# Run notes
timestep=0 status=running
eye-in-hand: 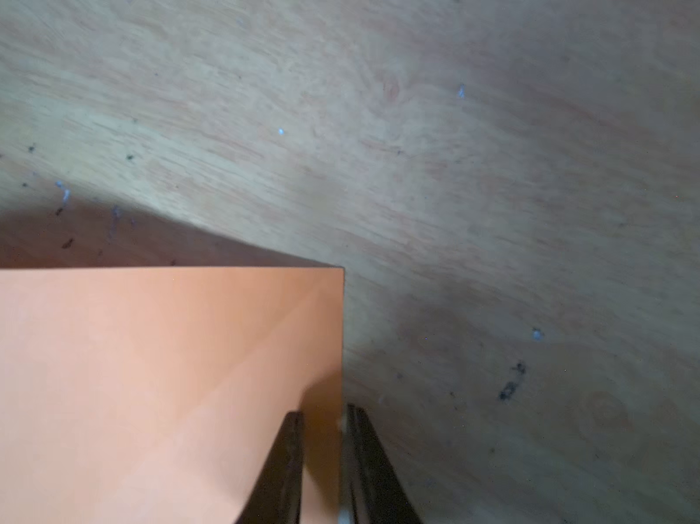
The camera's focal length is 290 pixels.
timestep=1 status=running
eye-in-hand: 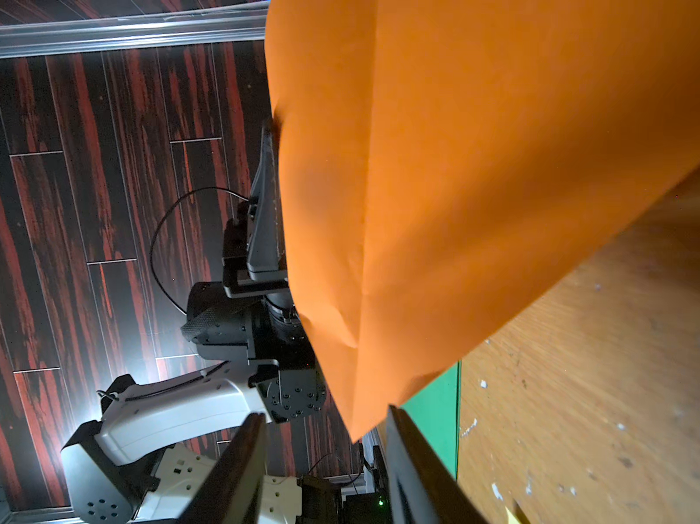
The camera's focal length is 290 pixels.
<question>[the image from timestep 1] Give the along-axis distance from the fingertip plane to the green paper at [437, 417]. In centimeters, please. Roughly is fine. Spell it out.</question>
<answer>Nine centimetres</answer>
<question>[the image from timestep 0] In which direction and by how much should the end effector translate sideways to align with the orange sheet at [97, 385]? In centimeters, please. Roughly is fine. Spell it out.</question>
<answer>Seven centimetres to the left</answer>
